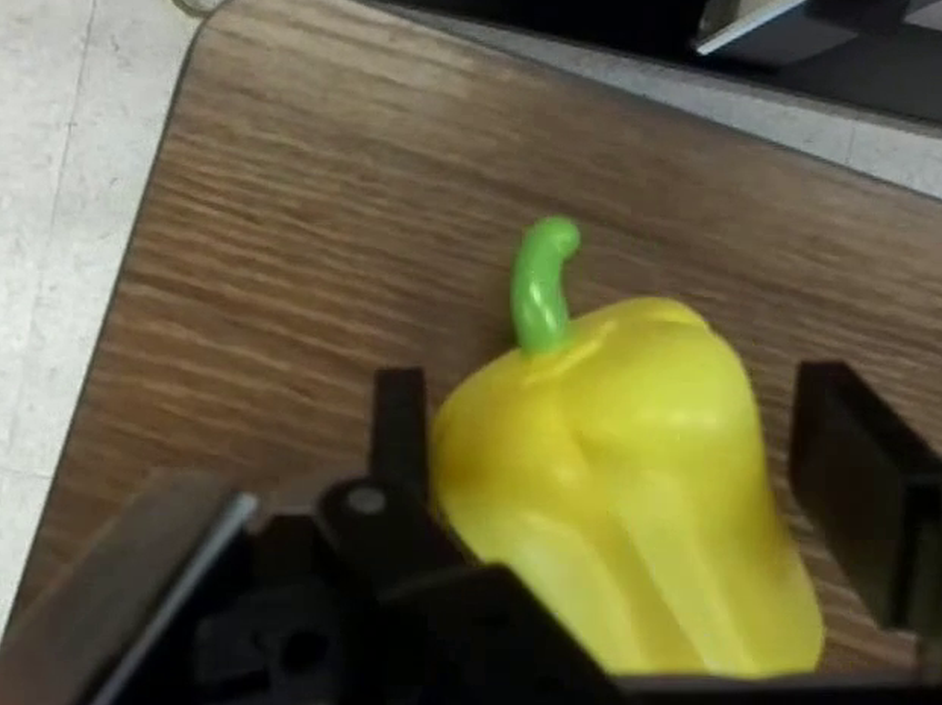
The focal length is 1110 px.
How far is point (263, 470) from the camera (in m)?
0.179
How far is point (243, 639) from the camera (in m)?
0.113
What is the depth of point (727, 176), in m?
0.176
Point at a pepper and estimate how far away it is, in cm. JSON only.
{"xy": [601, 493], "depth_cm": 13.8}
